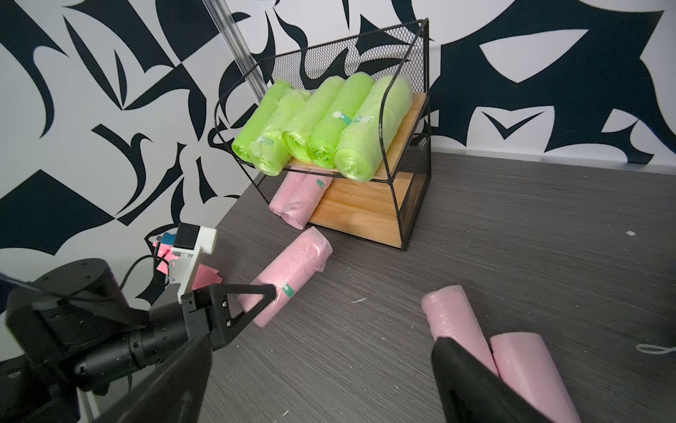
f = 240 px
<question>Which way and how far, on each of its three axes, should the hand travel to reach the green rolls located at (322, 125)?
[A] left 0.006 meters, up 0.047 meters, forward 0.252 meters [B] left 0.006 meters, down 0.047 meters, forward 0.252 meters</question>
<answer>[A] left 0.006 meters, up 0.047 meters, forward 0.252 meters</answer>
